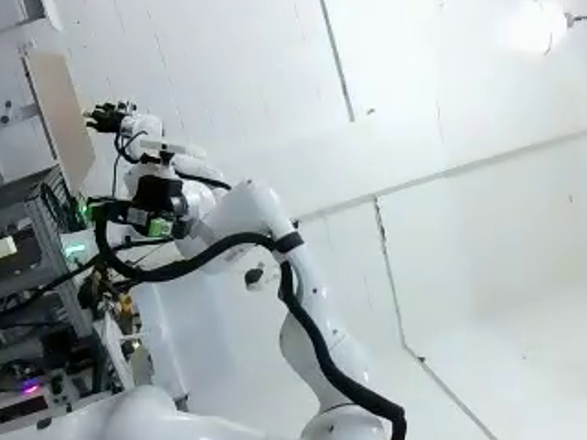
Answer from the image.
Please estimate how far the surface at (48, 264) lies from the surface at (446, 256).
3.10 metres.
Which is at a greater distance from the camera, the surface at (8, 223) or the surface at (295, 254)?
The surface at (8, 223).
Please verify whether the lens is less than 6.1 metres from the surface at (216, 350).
Yes.
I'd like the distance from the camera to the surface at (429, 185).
4.64 metres.
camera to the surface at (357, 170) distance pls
4.53 metres.
